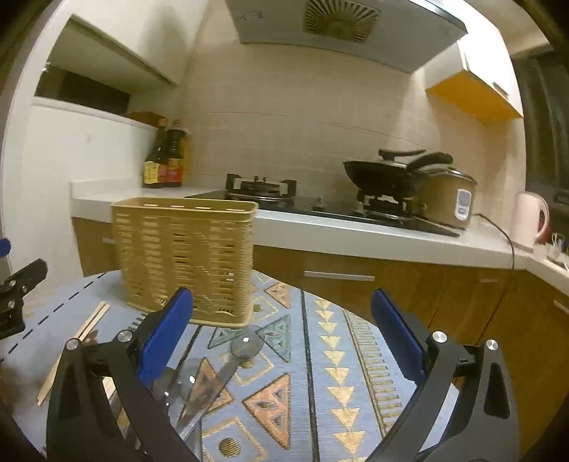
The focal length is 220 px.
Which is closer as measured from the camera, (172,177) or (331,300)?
(331,300)

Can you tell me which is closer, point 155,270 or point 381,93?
point 155,270

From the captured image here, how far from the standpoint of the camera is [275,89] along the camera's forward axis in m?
0.846

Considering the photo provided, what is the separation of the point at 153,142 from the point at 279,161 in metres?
0.565

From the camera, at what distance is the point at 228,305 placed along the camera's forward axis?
0.244m

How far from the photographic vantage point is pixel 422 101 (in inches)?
32.26

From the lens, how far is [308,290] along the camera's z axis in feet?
1.383

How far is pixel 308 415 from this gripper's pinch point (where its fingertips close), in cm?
12.5

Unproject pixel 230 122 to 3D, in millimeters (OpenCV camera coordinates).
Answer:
(-238, -498, 887)

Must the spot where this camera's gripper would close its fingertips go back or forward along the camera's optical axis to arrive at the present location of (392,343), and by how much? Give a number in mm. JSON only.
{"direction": "back", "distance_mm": 50}

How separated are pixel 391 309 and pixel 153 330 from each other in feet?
0.335

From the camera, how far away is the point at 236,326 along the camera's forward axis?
24.9 centimetres

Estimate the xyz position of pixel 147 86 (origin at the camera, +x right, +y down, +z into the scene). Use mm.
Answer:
(-676, -722, 745)

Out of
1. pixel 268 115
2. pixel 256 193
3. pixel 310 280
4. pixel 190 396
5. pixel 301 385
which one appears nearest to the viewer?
pixel 190 396

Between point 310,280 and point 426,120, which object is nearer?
point 310,280

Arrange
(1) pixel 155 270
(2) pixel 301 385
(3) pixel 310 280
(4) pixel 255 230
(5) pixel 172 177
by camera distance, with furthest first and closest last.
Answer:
(5) pixel 172 177, (3) pixel 310 280, (4) pixel 255 230, (1) pixel 155 270, (2) pixel 301 385

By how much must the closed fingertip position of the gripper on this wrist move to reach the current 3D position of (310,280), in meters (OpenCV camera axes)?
(0.051, 0.058, 0.286)

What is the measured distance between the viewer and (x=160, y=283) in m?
0.232

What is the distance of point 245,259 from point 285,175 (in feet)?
2.508

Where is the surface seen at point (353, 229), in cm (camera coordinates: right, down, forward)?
(12.6, -0.5, 38.0)

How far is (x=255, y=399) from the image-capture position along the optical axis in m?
0.154

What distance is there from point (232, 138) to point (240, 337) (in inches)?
34.79

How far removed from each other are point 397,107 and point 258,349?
1.132 meters

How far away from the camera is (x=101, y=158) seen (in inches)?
18.84

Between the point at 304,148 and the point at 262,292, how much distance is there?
0.745 metres

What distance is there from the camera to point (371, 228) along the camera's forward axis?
0.413 m

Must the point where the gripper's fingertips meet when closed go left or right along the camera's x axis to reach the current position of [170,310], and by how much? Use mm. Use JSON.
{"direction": "left", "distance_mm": 51}
